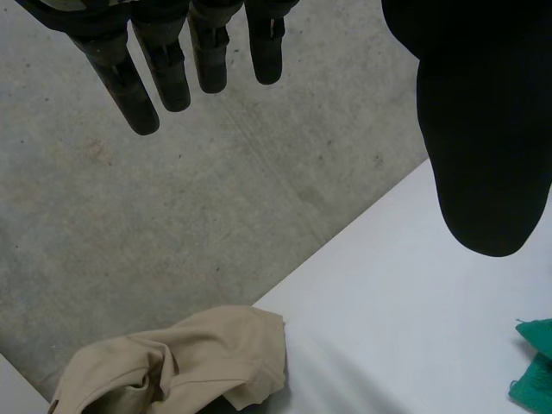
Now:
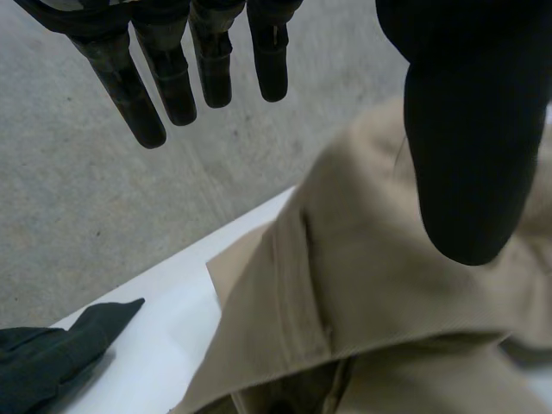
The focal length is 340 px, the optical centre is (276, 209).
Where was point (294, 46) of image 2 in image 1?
[360, 66]
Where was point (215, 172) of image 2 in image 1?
[308, 198]
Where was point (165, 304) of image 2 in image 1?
[303, 324]
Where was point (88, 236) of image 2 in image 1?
[210, 273]
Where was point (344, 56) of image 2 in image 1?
[408, 65]
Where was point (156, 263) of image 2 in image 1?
[269, 289]
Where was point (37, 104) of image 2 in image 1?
[157, 166]
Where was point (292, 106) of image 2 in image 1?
[368, 123]
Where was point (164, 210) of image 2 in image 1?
[269, 240]
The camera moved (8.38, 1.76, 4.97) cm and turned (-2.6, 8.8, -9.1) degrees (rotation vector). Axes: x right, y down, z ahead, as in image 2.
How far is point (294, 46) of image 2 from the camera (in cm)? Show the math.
In image 1: (360, 66)
Lens distortion: small
Corrected for the turn = (360, 66) rotated by (2.6, -8.8, 9.1) degrees = (330, 63)
Disparity in x = 330 - 294 = 36 px
Pixels from centre = 330 - 276 = 54 px
Depth = (focal length * move right - pixels from centre * move ahead) / disparity = (340 * 8.38 - 54 * 4.97) / 36 = (2849.2 - 268.38) / 36 = 2580.82 / 36 = 71.7 cm
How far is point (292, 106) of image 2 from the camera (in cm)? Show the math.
In image 1: (368, 123)
Lens distortion: small
Corrected for the turn = (368, 123) rotated by (2.6, -8.8, 9.1) degrees = (328, 121)
Disparity in x = 328 - 292 = 36 px
Pixels from centre = 328 - 276 = 52 px
Depth = (focal length * move right - pixels from centre * move ahead) / disparity = (340 * 8.38 - 52 * 4.97) / 36 = (2849.2 - 258.44) / 36 = 2590.76 / 36 = 72.0 cm
